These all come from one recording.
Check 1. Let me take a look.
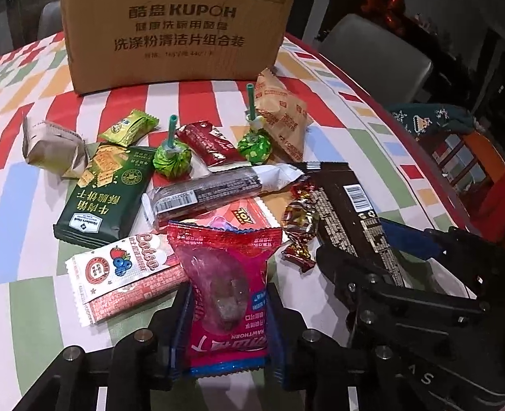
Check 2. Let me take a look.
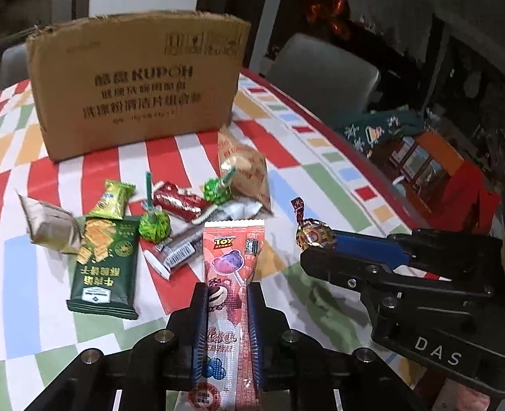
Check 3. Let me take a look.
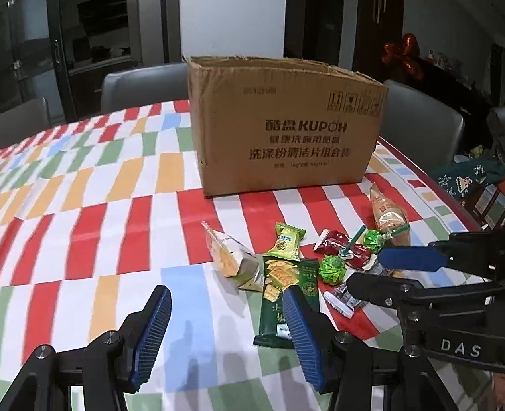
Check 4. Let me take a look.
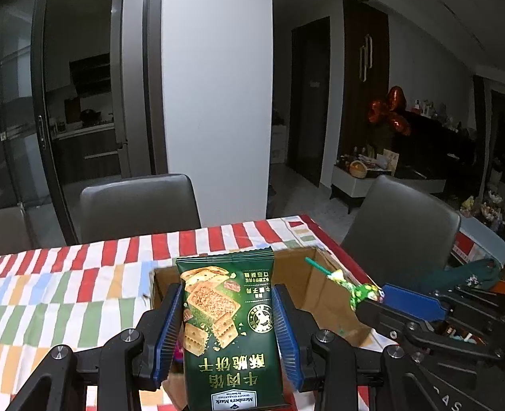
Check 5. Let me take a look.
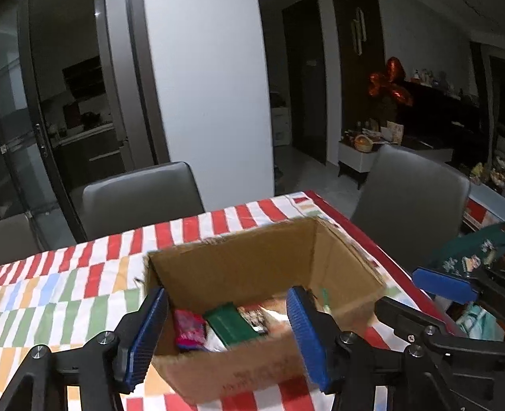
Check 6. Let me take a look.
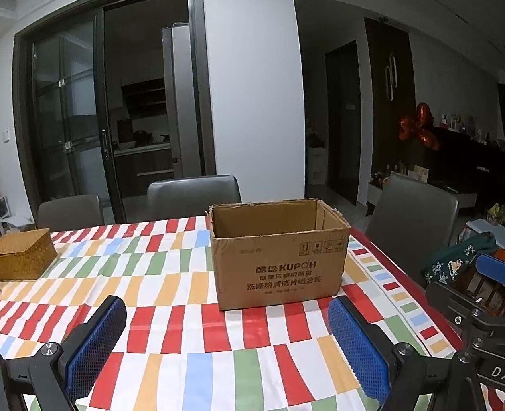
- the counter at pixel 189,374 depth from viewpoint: 27.7 centimetres.
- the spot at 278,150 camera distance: 155.9 centimetres.
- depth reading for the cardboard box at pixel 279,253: 37.6 centimetres.
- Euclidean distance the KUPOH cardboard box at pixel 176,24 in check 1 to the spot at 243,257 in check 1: 22.2 centimetres.
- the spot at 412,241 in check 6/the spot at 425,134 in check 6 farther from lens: The spot at 425,134 in check 6.
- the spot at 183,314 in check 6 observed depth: 39.5 centimetres.
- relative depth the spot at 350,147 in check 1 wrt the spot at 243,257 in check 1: 13.3 centimetres.
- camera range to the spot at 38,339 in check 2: 10.2 centimetres.
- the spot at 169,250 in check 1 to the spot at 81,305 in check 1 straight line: 5.4 centimetres.
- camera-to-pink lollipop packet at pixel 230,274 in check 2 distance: 11.8 centimetres.
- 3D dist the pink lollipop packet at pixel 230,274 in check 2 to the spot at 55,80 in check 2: 22.8 centimetres.
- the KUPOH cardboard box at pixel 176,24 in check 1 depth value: 18.1 centimetres.
